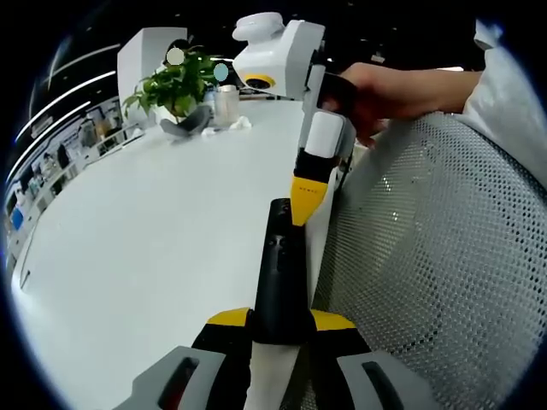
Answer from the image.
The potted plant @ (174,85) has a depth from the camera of 14.7 in.
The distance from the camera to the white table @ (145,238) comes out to 6.9 in.
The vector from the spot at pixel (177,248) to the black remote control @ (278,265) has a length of 4.5 in.
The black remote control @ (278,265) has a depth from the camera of 5.4 in.
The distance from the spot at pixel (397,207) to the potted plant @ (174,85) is 25.4 in.
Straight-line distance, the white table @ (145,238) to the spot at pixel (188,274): 3.5 in.
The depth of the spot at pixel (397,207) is 5.2 in.
